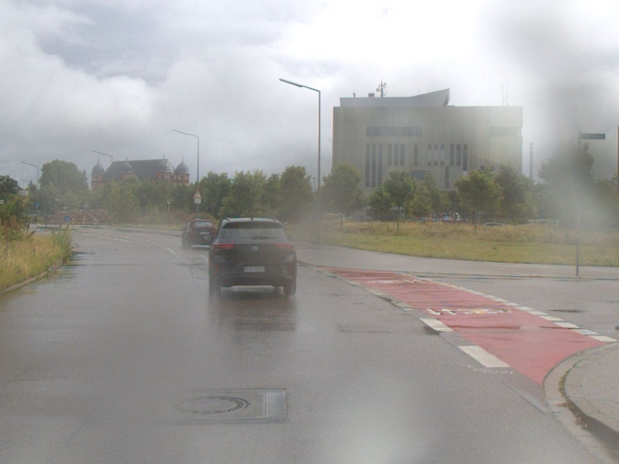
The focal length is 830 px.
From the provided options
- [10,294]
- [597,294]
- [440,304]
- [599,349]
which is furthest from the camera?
[10,294]

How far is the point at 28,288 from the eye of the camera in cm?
2185

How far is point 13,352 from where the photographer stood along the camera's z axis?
382 inches

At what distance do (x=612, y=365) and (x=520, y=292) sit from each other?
915 centimetres

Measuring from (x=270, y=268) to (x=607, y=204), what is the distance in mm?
66534

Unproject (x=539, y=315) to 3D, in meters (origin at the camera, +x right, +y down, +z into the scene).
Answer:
(3.68, 1.27, 13.34)

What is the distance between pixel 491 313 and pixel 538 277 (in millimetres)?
9612

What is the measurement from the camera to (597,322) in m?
12.6

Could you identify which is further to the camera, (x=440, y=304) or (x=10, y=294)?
(x=10, y=294)

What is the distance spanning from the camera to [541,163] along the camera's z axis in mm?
49141

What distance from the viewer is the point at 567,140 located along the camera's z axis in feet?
160

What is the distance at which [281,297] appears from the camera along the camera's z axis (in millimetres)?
16048

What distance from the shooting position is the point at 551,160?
49030 mm

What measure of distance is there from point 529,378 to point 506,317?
534cm

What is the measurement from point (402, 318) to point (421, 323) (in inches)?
28.1

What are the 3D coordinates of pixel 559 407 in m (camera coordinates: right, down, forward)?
(2.02, 1.35, 6.76)

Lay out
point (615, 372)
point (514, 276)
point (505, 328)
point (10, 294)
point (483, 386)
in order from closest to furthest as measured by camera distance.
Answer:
point (483, 386), point (615, 372), point (505, 328), point (10, 294), point (514, 276)

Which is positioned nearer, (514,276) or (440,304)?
(440,304)

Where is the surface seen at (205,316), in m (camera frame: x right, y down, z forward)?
(-1.98, 1.52, 15.82)

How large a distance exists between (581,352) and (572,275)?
550 inches

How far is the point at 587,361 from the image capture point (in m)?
8.84

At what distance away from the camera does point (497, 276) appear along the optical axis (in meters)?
23.1

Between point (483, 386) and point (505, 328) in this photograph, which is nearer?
point (483, 386)
